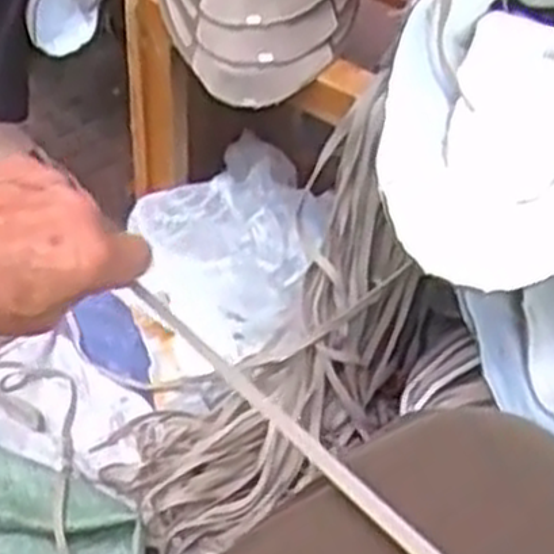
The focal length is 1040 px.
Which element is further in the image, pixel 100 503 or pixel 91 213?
pixel 100 503

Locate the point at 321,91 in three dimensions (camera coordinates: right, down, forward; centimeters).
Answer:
(3.7, -15.3, 85.7)

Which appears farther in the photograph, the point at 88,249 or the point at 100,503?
the point at 100,503

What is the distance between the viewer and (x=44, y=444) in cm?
93.0

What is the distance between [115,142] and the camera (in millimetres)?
1264

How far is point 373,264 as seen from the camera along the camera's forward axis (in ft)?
2.743

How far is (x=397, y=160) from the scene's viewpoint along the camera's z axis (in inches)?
24.81

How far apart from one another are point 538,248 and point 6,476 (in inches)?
19.94

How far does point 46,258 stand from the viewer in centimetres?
42.7

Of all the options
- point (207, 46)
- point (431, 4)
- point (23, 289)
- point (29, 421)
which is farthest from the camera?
point (29, 421)

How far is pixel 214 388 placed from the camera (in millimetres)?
917

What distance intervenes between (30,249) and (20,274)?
1.1cm

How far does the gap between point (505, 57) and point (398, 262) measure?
7.79 inches

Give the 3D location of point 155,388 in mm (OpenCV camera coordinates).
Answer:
(-111, 101, 947)

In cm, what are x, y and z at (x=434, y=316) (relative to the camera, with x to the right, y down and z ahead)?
(13.7, 3.4, 90.7)

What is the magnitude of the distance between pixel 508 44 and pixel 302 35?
0.655 ft

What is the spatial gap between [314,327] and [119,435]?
0.689 ft

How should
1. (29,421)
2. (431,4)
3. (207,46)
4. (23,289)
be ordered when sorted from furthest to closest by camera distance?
(29,421) > (207,46) > (431,4) > (23,289)

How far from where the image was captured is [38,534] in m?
0.853

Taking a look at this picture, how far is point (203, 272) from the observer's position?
0.950 m

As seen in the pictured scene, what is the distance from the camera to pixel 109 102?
52.74 inches

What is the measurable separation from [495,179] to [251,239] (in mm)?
324

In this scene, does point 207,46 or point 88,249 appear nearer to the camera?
point 88,249
